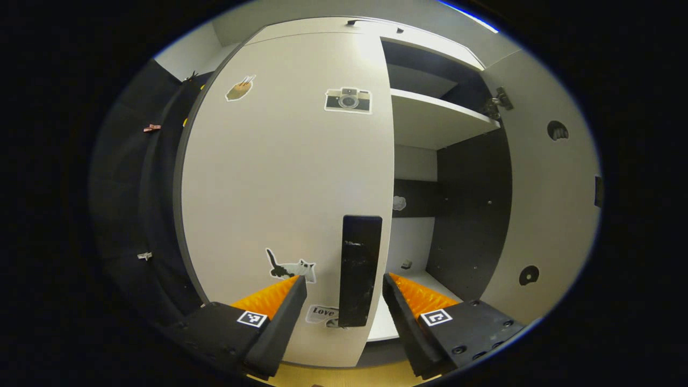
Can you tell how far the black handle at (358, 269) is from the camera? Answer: 0.128 meters.
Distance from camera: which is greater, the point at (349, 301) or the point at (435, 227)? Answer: The point at (435, 227).
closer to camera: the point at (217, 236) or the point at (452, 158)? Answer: The point at (217, 236).
